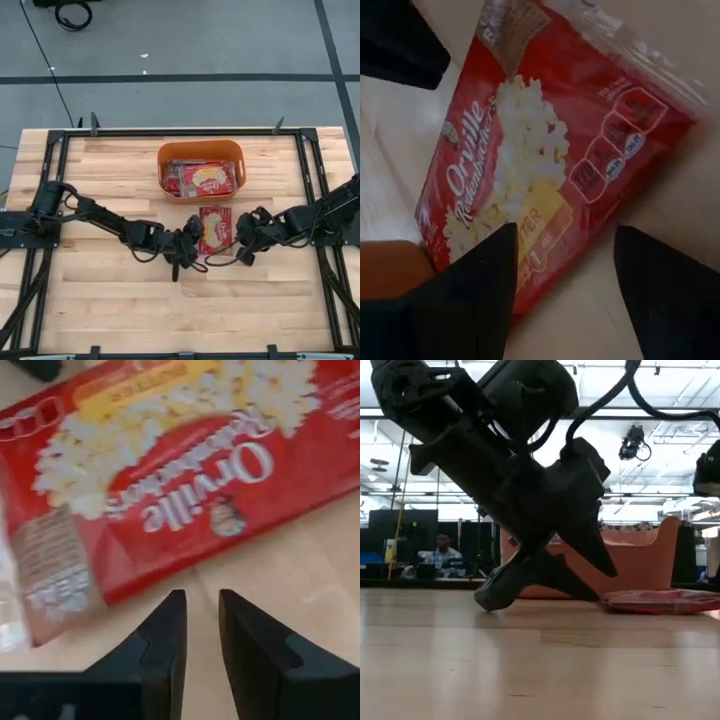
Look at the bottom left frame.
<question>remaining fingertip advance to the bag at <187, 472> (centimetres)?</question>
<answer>The axial distance from the jaws to the bag at <187, 472> is 3.3 cm.</answer>
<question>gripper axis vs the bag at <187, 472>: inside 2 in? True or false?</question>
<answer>true</answer>
